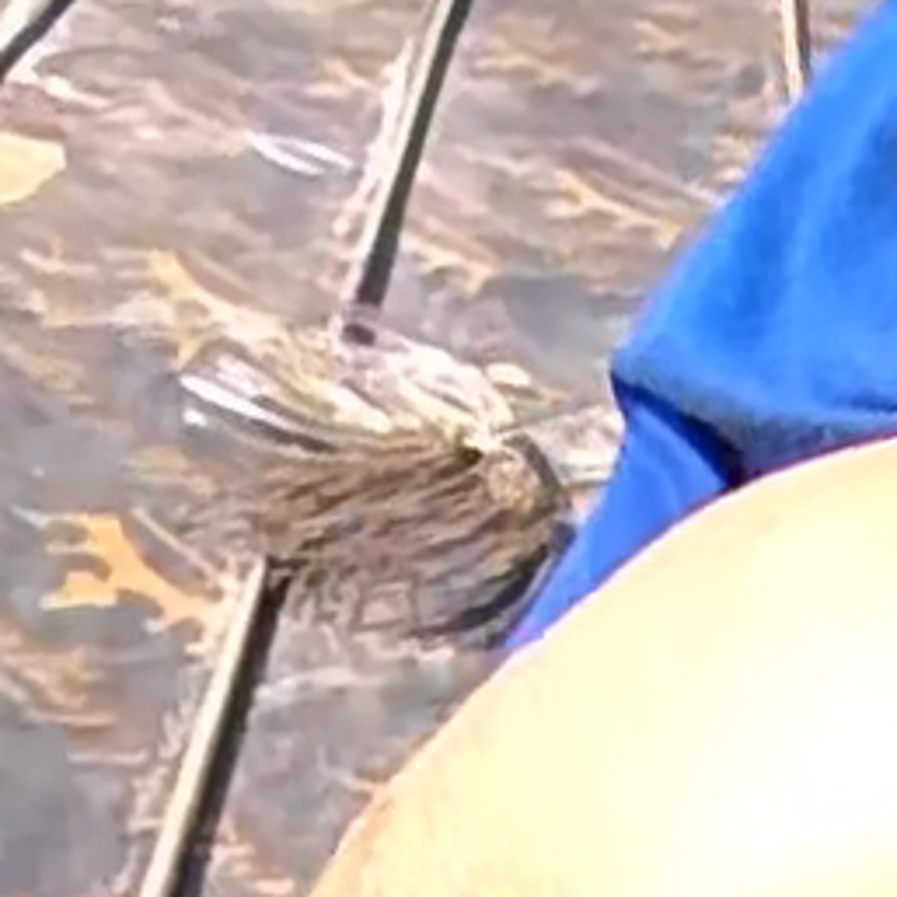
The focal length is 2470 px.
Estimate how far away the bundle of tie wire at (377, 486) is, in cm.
130.2
